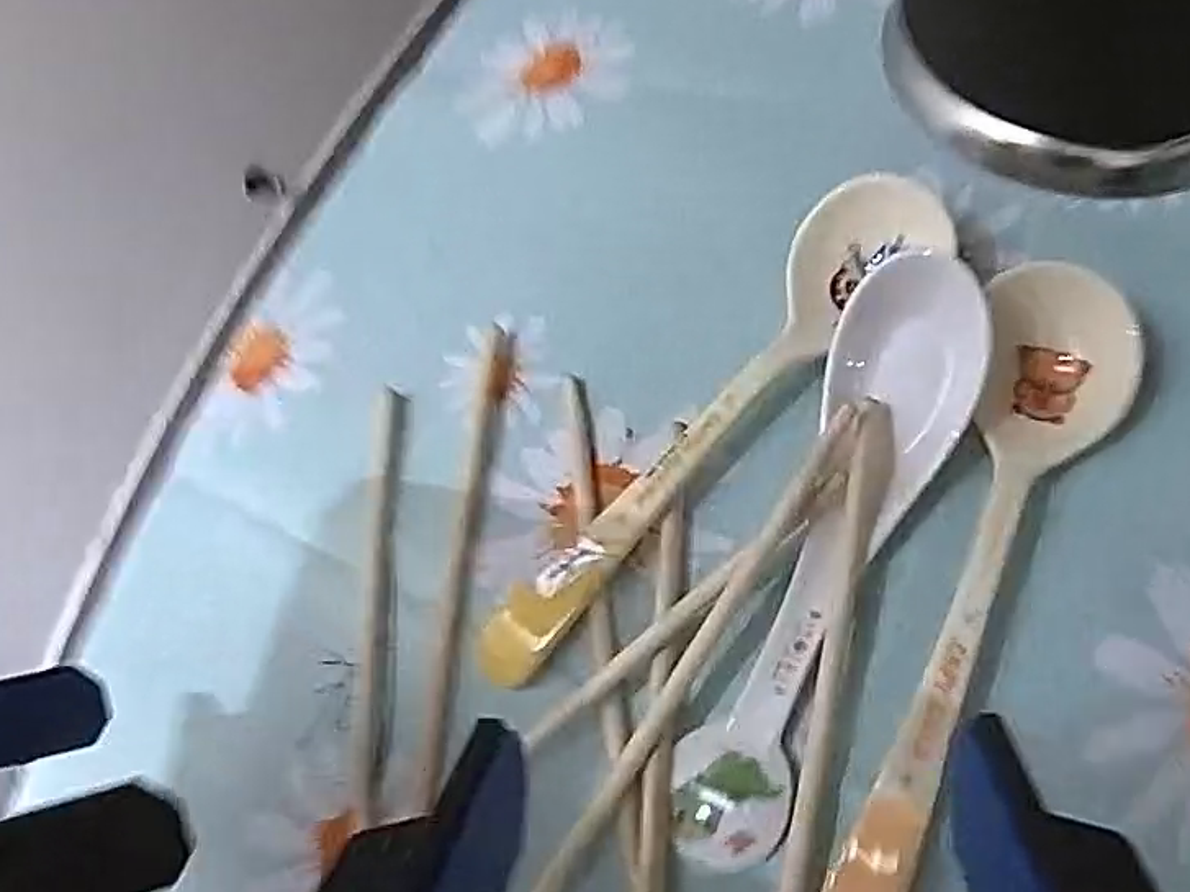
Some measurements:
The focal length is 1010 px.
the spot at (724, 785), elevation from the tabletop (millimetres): 0
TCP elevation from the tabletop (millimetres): 97
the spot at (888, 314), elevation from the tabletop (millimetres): 18
